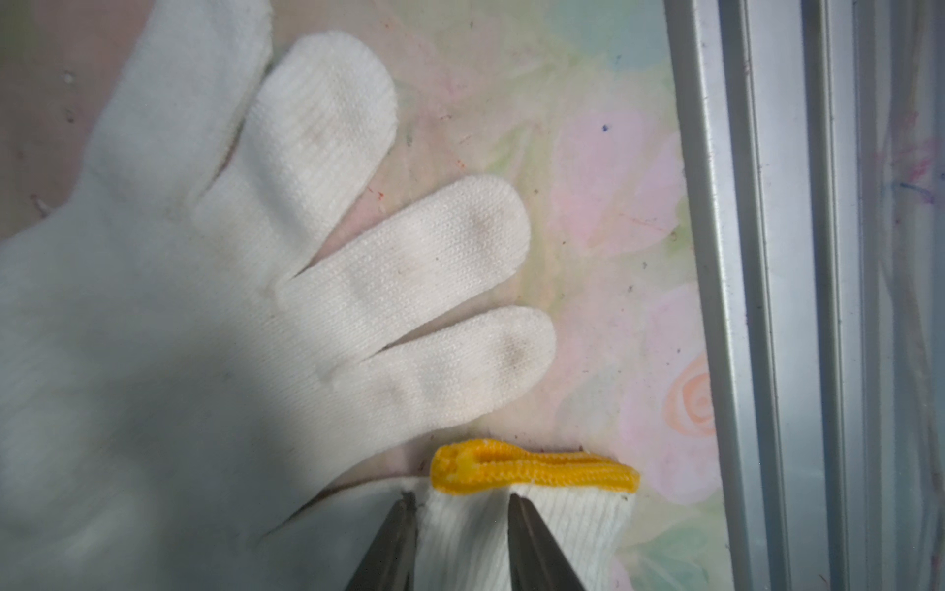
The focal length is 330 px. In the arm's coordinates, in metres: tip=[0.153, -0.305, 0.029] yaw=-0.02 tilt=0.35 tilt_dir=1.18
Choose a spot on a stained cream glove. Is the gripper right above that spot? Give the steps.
Stained cream glove: at (202, 376)
Spot straight below the gripper: (460, 496)
Error right in the picture ≈ -0.069 m
Error up in the picture ≈ 0.037 m
Picture right, in the arm's axes = (cos(yaw), sin(yaw)) = (cos(-0.02), sin(-0.02)) = (1.000, -0.020)
Picture up, in the arm's axes = (-sin(yaw), cos(yaw)) = (0.020, 1.000)
Move = error right * picture right + error up * picture up = -0.069 * (1.000, -0.020) + 0.037 * (0.020, 1.000) = (-0.068, 0.038) m
Target = tip + move = (0.153, -0.305) + (-0.068, 0.038) = (0.085, -0.267) m
Distance to move = sqrt((-0.068)^2 + 0.038^2) = 0.078 m
Lined up (within 0.02 m)? 0.078 >= 0.02, so no
